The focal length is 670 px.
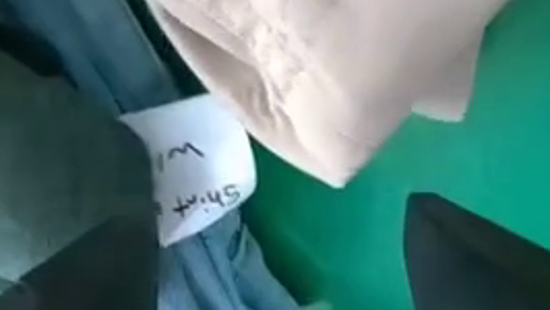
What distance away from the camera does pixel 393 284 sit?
0.21 m

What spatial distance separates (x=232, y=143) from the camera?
17.9 cm

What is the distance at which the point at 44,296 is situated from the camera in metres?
0.07

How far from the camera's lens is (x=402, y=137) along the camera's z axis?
182 mm

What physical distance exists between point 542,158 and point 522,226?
22 millimetres

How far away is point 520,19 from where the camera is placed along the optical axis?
153 mm

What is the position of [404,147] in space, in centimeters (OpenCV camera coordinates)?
(3.4, -0.2, 18.4)

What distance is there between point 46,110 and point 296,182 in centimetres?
8.4

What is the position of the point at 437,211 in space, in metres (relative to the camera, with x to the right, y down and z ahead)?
(0.023, 0.008, 0.099)

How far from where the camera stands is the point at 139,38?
0.574 feet

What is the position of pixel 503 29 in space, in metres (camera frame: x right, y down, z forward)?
(0.051, -0.029, 0.156)

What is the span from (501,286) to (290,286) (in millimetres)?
160

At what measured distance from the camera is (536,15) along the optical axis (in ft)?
0.50

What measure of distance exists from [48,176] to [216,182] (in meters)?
0.05

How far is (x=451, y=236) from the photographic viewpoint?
0.09m

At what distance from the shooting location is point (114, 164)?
0.16m
